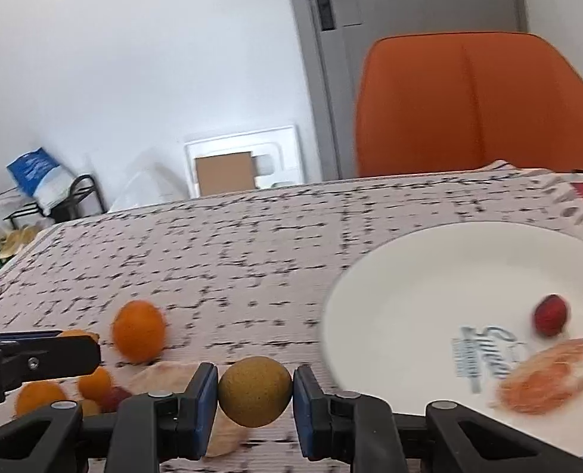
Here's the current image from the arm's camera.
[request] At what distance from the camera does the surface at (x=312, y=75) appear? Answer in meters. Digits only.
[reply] 1.60
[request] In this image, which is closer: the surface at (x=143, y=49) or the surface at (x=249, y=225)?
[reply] surface at (x=249, y=225)
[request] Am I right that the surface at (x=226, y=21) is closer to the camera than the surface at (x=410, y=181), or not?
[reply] no
